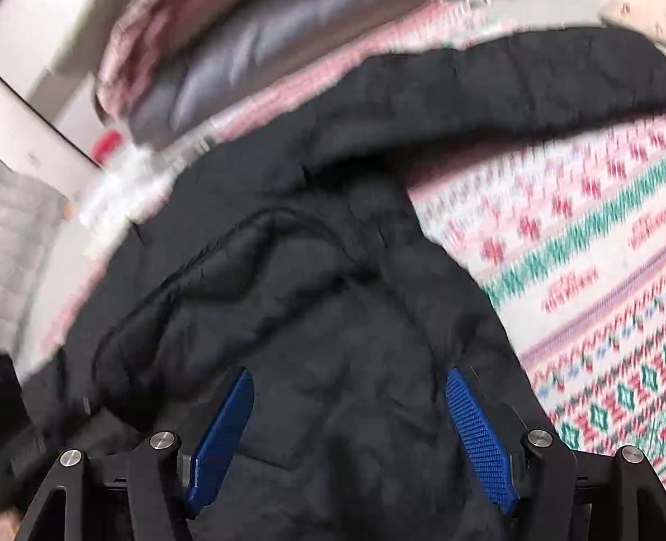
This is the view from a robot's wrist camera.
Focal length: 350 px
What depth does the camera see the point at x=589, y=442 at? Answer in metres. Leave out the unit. 0.12
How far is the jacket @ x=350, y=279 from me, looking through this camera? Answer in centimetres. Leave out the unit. 21
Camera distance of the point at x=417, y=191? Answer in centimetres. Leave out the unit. 25
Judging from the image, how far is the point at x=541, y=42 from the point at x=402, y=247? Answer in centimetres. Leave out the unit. 26
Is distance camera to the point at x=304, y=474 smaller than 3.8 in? No
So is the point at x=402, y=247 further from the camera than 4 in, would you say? Yes
